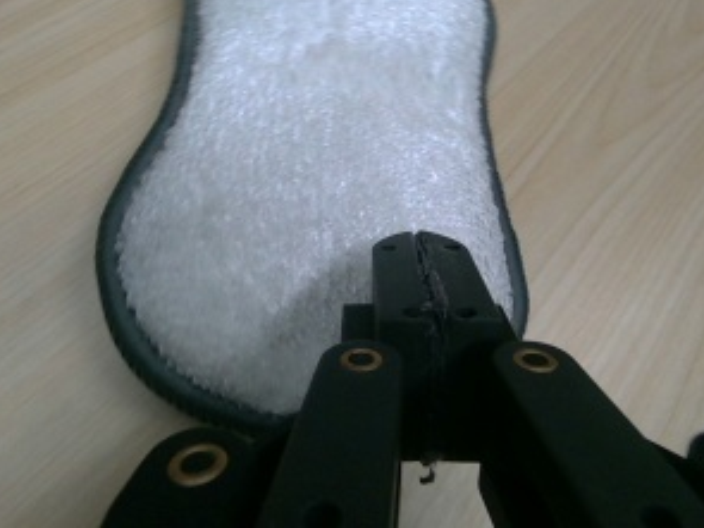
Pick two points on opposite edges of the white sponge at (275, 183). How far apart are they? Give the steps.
Real size ≈ 9.9 cm
Edges: (134, 183), (497, 183)
Apparent size = 497 - 134 = 363 px
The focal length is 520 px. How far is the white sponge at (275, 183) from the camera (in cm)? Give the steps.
Distance from the camera = focal length × real size / apparent size = 520 × 9.9 / 363 = 14.2 cm
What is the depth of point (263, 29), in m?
0.15
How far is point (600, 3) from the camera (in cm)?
20.4
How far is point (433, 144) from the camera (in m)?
0.15
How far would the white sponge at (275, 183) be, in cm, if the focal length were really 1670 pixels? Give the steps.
Distance from the camera = focal length × real size / apparent size = 1670 × 9.9 / 363 = 45.5 cm
